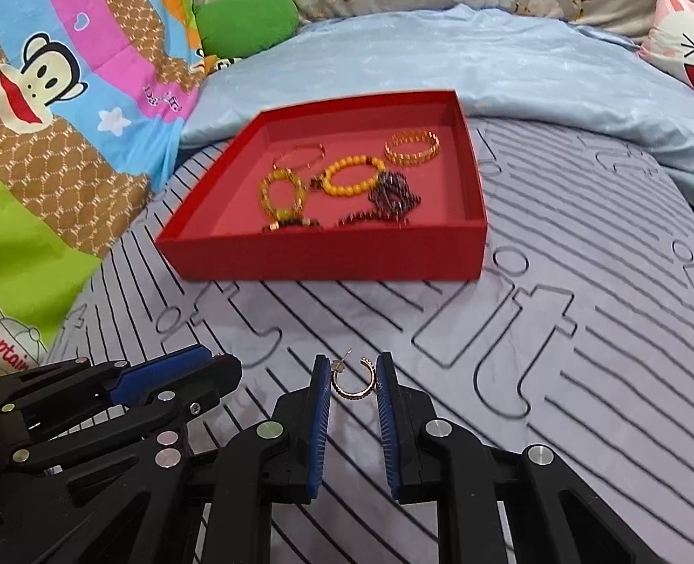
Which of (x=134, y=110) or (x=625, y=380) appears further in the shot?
(x=134, y=110)

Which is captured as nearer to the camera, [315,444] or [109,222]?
[315,444]

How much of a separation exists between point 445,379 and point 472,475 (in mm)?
117

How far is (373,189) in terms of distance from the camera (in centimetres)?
28.6

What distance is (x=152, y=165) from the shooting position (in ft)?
1.39

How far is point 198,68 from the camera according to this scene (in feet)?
2.00

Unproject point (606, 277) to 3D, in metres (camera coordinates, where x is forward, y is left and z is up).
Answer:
(0.183, -0.182, 0.003)

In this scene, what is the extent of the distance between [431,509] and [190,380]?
12.6 centimetres

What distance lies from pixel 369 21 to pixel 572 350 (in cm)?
106.0

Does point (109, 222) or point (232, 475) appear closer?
point (232, 475)

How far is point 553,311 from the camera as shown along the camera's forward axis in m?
0.18

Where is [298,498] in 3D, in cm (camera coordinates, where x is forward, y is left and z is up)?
(6.4, 1.1, -4.9)

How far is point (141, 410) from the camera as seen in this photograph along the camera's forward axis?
8.9 centimetres

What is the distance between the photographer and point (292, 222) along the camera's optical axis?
27.8 cm

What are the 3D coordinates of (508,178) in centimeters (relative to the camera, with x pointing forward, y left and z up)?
(27.0, -14.7, 9.4)

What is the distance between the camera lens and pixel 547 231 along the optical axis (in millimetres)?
221

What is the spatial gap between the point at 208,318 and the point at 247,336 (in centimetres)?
4.3

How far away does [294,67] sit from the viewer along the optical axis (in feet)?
1.81

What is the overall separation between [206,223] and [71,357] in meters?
0.20

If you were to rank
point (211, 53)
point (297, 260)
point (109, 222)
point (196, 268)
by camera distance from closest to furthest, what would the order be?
1. point (297, 260)
2. point (196, 268)
3. point (109, 222)
4. point (211, 53)

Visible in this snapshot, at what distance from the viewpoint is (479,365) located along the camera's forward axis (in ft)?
0.57

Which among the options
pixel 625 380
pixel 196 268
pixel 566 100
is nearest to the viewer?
pixel 625 380

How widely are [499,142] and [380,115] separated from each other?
140mm
